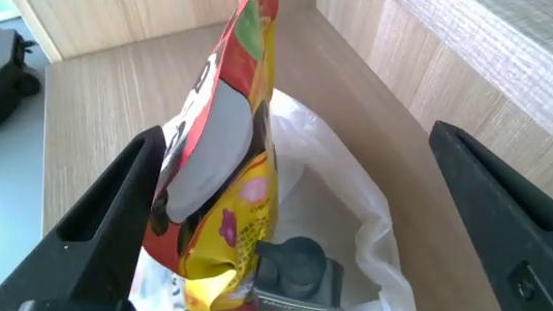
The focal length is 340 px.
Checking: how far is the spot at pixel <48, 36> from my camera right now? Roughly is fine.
Approximately 523 mm.
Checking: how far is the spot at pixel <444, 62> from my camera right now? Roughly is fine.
Approximately 378 mm.
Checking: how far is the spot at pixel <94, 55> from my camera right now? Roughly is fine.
Approximately 547 mm.
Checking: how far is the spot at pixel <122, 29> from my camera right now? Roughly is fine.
Approximately 554 mm.
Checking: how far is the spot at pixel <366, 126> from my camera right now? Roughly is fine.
Approximately 453 mm.
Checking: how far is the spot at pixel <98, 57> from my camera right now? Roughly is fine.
Approximately 543 mm.
